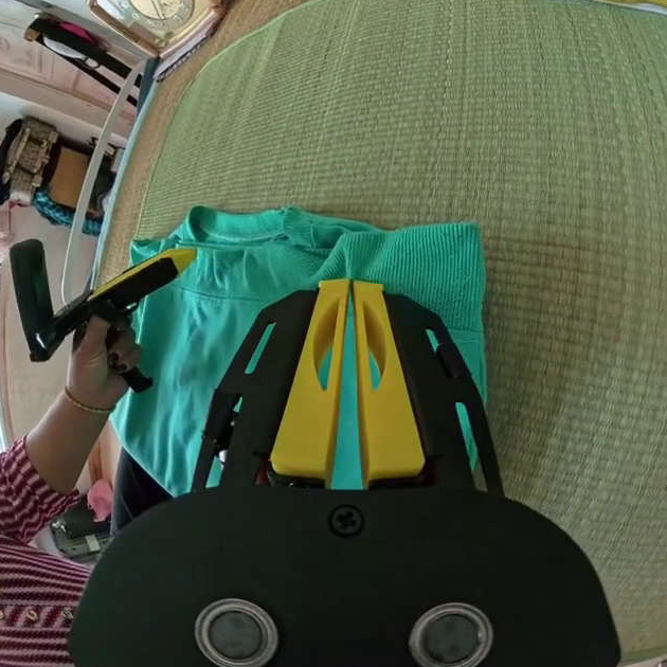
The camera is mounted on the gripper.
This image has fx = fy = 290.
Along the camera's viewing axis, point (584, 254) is 5.7 in out.
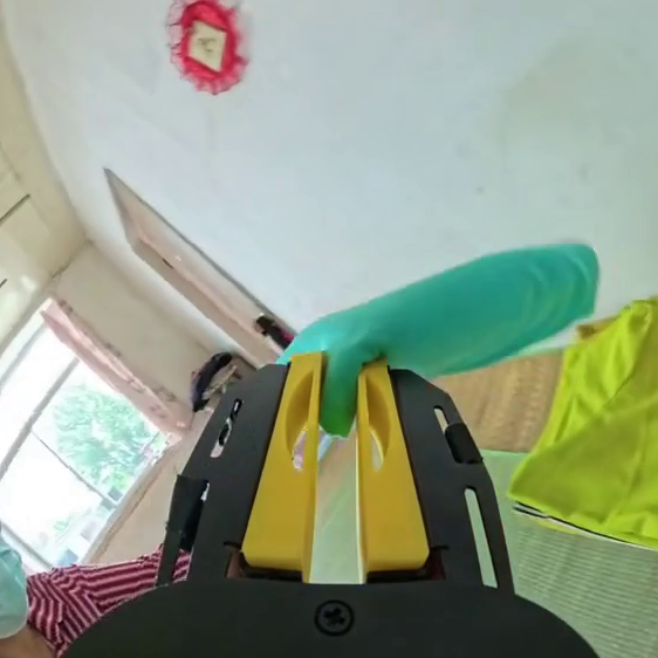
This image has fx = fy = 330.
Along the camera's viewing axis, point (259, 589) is 1.7 in out.
